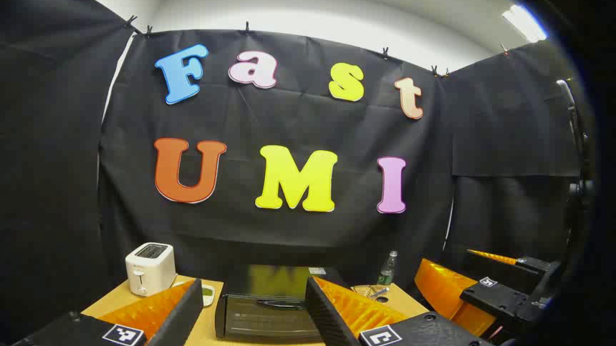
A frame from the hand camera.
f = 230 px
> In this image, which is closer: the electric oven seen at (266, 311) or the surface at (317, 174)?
electric oven seen at (266, 311)
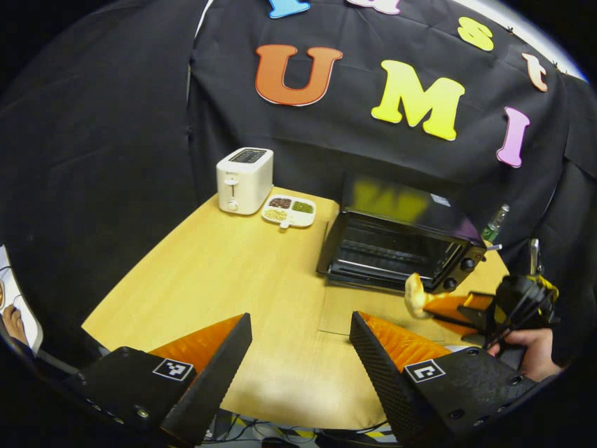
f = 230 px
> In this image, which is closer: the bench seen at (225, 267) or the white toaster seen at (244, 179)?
bench
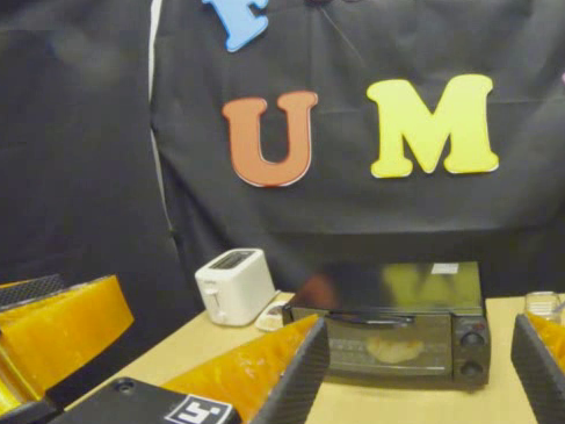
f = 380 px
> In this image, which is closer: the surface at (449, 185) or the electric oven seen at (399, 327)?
electric oven seen at (399, 327)
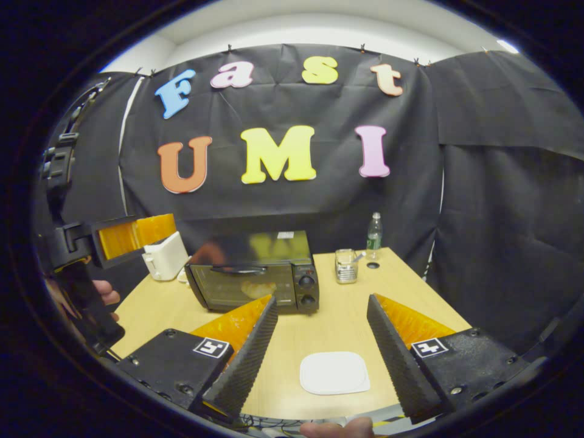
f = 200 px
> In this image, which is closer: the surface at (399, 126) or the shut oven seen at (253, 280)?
shut oven seen at (253, 280)
